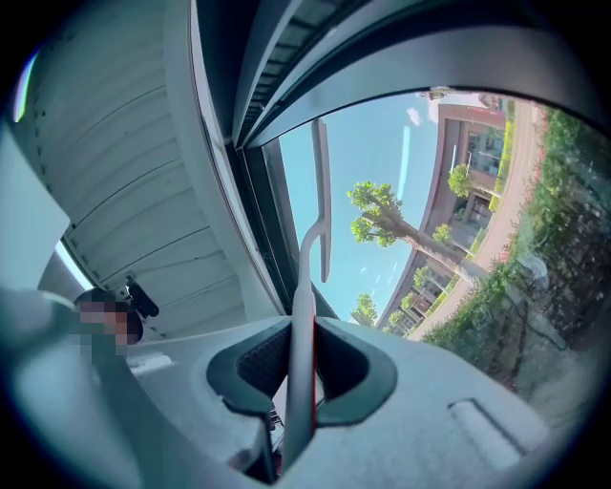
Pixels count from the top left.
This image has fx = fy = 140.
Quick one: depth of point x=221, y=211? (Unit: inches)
40.7 in
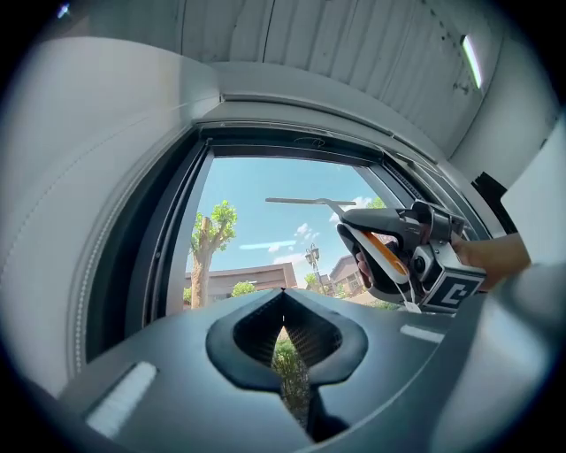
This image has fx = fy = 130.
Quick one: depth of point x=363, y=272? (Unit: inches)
5.8 in
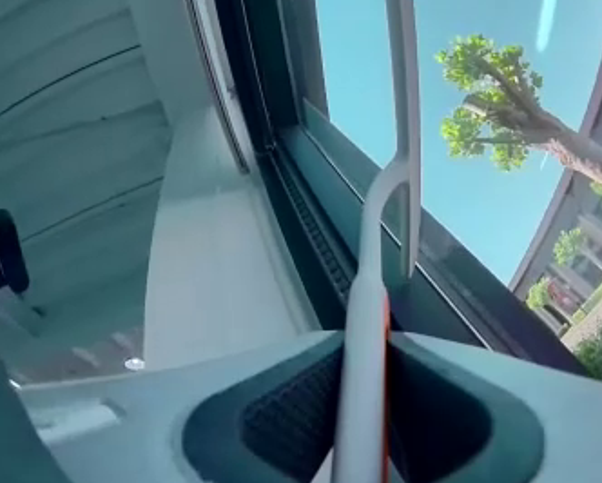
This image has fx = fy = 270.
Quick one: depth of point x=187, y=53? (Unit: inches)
36.6 in
